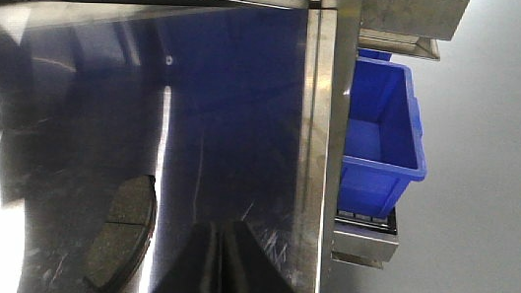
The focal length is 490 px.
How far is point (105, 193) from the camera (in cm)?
41.0
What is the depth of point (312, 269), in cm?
34.5
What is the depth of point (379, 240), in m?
1.007
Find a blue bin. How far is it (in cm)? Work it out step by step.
Location: (371, 149)
Endpoints: (378, 216), (396, 64)
Size in the image = sqrt((396 - 378)**2 + (216 - 64)**2) = 153 px
True size ~ 36.8 cm
Distance from the camera = focal length * true size / size in the image = 490 * 36.8 / 153 = 117.9 cm
